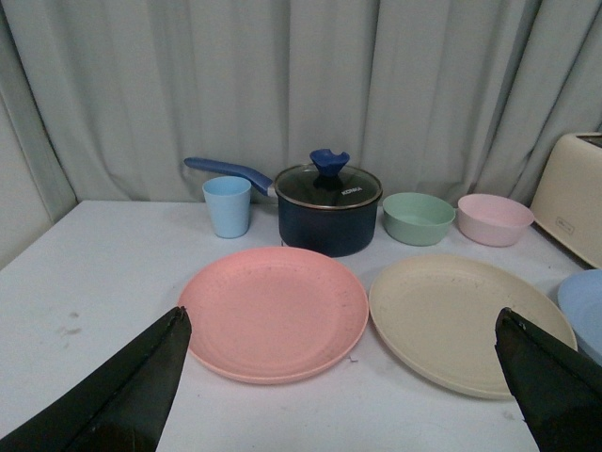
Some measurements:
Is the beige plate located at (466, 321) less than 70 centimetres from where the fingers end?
Yep

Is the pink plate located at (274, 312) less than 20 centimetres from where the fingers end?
Nope

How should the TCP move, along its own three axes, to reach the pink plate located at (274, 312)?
Left: 4.2 centimetres / down: 24.7 centimetres / forward: 27.3 centimetres

